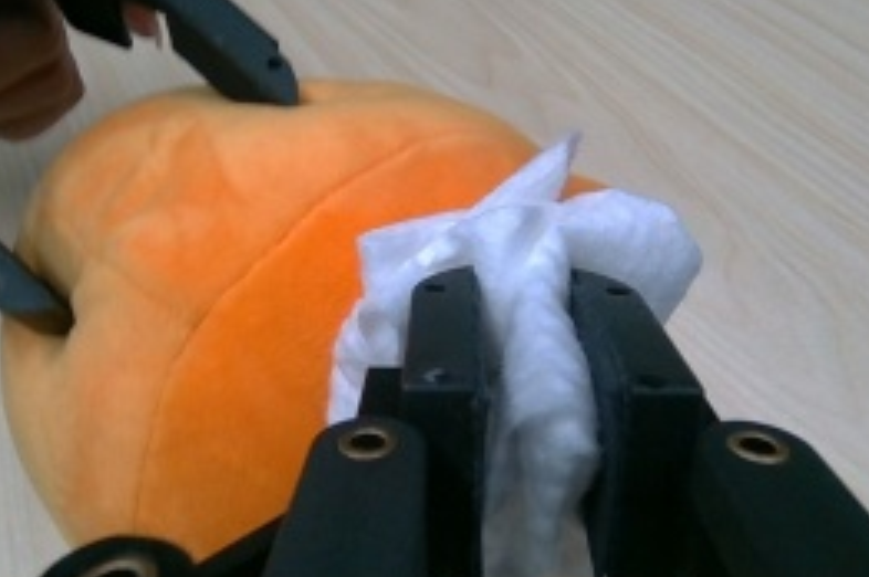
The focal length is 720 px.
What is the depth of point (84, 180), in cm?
13.9
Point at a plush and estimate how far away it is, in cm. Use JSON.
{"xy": [207, 207], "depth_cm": 12.9}
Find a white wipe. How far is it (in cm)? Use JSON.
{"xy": [529, 233], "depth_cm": 10.1}
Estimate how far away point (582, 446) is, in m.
0.076
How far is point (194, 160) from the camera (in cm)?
13.4
